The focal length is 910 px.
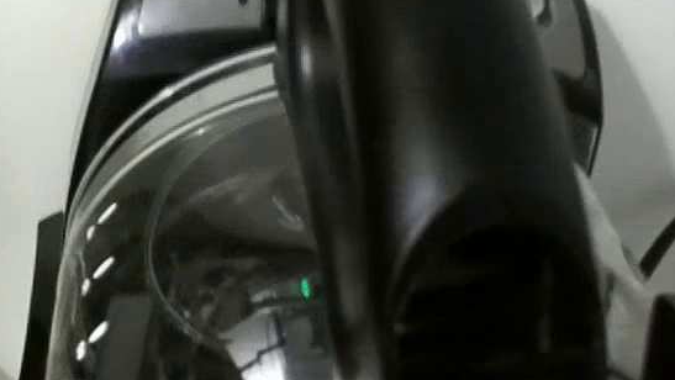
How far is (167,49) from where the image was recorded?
0.244 metres

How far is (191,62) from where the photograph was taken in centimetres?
24.4

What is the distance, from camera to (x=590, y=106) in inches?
10.59

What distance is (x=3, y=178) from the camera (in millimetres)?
320

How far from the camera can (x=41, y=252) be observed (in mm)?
334

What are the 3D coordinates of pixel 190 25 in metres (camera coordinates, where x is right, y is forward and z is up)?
(-0.040, 0.244, 0.045)

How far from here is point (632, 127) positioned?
0.333 meters

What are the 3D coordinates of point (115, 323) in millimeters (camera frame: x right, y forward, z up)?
(-35, 138, -21)

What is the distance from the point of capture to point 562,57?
0.264 meters

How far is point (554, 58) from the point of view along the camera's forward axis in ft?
0.862

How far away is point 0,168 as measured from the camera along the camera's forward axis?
0.318 meters
